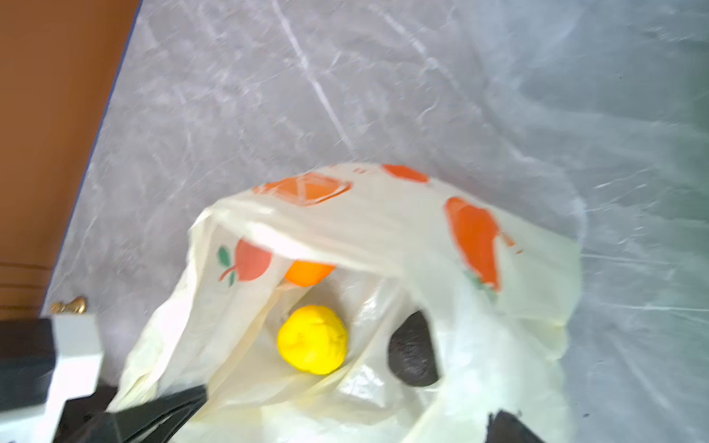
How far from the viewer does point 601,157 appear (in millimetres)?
386

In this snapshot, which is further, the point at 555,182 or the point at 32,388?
the point at 555,182

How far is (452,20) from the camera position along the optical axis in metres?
0.457

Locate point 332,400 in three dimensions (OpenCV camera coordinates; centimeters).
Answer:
(-2.4, 16.5, 36.6)

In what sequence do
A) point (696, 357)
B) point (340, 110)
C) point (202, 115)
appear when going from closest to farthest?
point (696, 357)
point (340, 110)
point (202, 115)

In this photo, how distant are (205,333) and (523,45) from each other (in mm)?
419

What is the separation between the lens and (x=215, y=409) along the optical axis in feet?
1.001

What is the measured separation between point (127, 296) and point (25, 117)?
1.092 feet

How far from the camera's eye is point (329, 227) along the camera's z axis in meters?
0.167

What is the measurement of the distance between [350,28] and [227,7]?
0.754 ft

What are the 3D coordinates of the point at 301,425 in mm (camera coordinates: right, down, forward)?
(-50, 172, 332)

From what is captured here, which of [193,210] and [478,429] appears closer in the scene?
[478,429]

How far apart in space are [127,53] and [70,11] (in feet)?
0.337

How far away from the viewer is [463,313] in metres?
0.156

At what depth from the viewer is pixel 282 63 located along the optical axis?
1.706 feet

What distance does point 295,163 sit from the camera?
0.484 meters

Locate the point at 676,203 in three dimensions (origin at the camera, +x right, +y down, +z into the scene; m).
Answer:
(0.275, -0.015, 0.364)

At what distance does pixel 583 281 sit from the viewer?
1.216 ft

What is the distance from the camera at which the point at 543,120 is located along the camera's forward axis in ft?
1.338

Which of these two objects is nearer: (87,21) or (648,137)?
(648,137)

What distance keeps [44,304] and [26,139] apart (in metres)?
0.268

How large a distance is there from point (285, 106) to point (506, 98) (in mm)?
272

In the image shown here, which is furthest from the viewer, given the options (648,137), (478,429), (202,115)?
(202,115)
